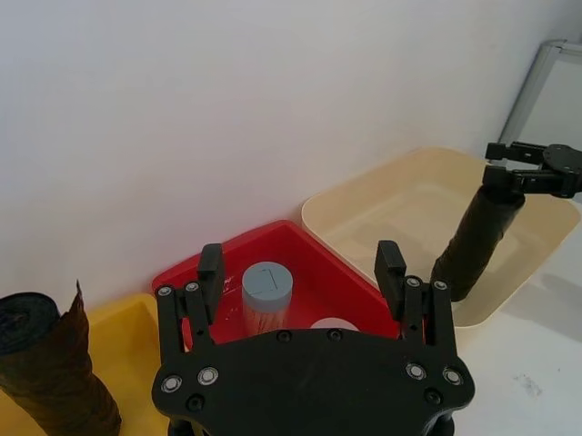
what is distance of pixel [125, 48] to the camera I'd estimate 0.254 metres.
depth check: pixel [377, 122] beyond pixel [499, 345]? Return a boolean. true
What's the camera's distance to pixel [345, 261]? Depth: 0.394 metres.
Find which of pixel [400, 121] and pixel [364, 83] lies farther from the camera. Pixel [400, 121] is further away.
